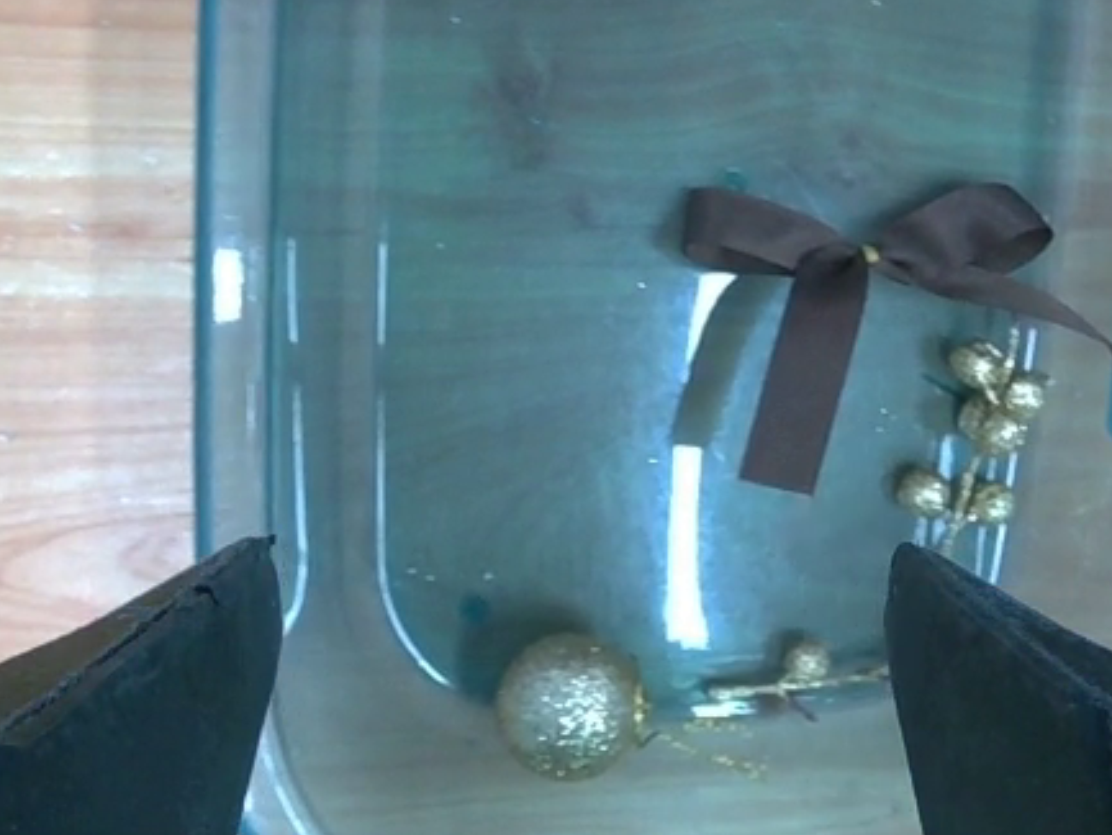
Given the location of the brown bow seen at x=843, y=268, what camera-frame translation (left/right, up/down, forward/back) would bring the glittery gold ball seen at x=571, y=702 to it?
(a) 7.0 cm to the right, 11.0 cm down and 0.8 cm forward
(b) 7.0 cm to the left, 11.0 cm down and 0.8 cm forward
(c) 7.0 cm to the right, 11.0 cm up and 0.8 cm forward
(d) 7.0 cm to the left, 11.0 cm up and 0.8 cm forward

(c)

Fingers open to 6 cm. Is the glittery gold ball narrow enough for them?
(a) Yes
(b) No

(a)

